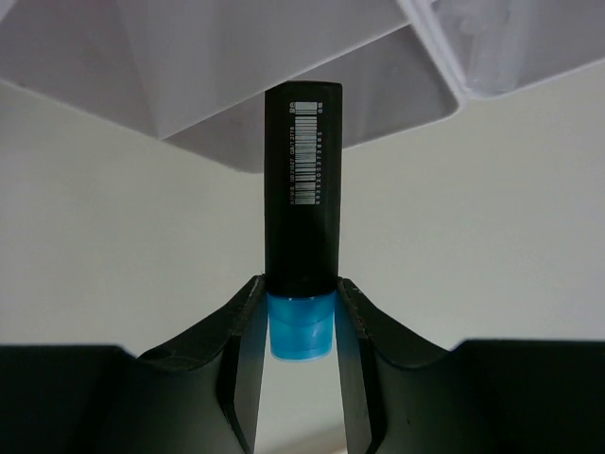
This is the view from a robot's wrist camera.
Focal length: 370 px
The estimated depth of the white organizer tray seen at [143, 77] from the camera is 12.8 cm.
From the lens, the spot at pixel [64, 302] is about 38.7 cm away.
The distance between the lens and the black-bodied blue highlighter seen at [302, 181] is 11.8 cm.
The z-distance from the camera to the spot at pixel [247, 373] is 8.5 cm.
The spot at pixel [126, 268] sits 38.2 cm from the camera.
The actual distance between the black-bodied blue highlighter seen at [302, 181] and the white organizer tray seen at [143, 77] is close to 6.7 cm.
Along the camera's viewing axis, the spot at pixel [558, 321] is 39.3 cm out.
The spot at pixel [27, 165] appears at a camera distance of 36.5 cm.
